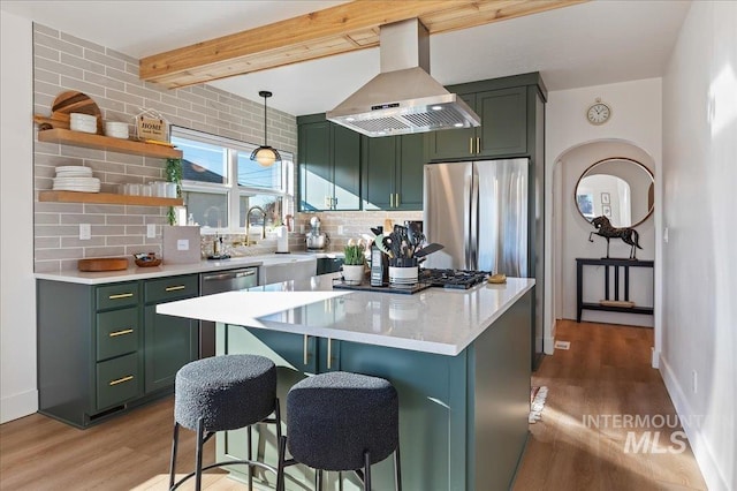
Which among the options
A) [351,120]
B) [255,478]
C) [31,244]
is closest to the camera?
[255,478]

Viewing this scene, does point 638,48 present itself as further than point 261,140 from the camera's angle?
No

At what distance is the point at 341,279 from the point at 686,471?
2101 millimetres

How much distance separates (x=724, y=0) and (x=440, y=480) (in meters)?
2.44

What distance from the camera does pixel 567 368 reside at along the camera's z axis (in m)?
4.18

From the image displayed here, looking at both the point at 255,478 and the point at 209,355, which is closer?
the point at 255,478

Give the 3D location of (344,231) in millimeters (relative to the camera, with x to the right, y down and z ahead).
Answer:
(-301, -184, 5879)

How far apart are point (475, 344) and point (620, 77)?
3699 millimetres

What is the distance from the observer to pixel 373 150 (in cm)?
529

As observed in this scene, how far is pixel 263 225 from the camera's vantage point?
5.27 meters

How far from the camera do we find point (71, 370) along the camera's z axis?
9.86ft

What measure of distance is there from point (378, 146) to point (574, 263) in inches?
124

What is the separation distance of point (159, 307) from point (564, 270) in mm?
5656

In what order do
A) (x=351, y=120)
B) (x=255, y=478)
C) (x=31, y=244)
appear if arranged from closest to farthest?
(x=255, y=478)
(x=351, y=120)
(x=31, y=244)

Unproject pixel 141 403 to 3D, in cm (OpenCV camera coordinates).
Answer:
(-161, 112, 326)

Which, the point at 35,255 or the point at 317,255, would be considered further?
the point at 317,255

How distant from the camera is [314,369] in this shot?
6.27 feet

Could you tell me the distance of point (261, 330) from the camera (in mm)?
2084

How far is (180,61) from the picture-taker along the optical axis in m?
3.51

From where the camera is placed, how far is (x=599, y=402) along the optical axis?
3.35m

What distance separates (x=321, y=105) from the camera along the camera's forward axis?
5.21 metres

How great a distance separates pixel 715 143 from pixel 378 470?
7.25 feet

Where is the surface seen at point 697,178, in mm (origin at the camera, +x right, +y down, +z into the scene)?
(1909, -391, 2674)
